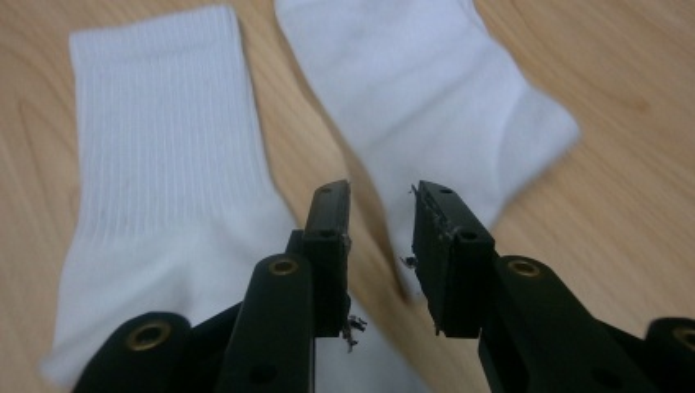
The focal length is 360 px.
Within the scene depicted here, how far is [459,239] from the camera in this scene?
7.2 cm

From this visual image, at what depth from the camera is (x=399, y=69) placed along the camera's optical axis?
16.6cm

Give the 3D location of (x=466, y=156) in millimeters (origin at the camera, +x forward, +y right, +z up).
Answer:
(150, 50, 17)

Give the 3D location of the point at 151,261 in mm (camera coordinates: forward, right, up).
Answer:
(128, -70, -23)

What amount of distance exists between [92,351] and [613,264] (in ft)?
0.63

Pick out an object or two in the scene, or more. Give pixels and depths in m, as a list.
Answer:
- sock (443, 99): 0.162 m

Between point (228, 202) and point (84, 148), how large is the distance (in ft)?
0.21

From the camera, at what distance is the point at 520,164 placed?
14.6 cm

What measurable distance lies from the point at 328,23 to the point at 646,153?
0.16 m

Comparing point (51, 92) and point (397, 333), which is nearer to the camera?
point (397, 333)

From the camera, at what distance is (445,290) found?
75mm

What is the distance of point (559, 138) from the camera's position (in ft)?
0.48

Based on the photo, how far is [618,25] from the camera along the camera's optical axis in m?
0.18

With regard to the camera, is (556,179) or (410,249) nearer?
(410,249)

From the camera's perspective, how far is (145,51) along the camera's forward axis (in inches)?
6.20

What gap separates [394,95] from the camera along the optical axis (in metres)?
0.16

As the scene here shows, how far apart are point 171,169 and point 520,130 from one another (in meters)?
0.14

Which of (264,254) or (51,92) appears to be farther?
(51,92)
